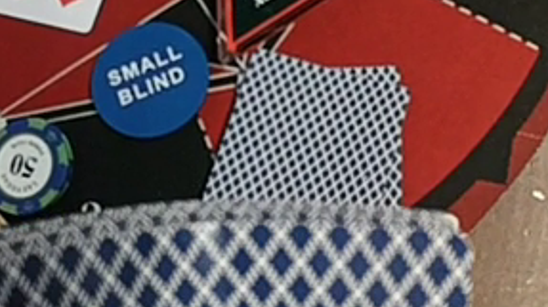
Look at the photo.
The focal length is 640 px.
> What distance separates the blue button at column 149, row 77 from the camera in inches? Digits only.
10.0
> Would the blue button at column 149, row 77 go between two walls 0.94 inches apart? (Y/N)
N.
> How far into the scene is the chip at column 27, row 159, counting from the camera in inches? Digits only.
9.8
